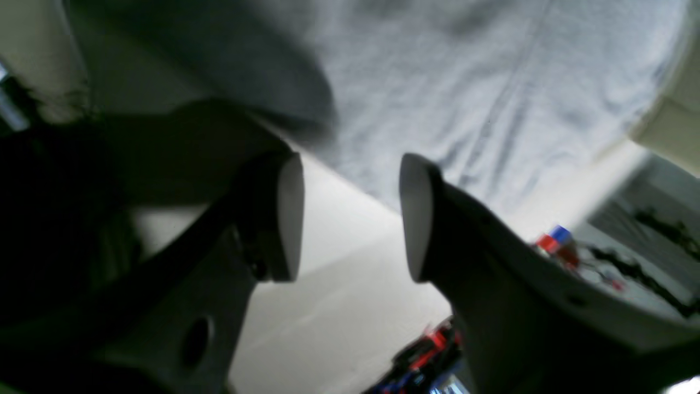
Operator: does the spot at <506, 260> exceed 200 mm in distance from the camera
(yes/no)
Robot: No
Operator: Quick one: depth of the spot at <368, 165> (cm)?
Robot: About 14.1 cm
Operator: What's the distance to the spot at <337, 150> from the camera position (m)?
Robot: About 0.124 m
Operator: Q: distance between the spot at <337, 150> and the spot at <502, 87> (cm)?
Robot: About 10.3 cm
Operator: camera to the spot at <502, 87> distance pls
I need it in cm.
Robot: About 16.1 cm
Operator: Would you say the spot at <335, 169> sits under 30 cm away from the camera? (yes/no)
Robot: Yes
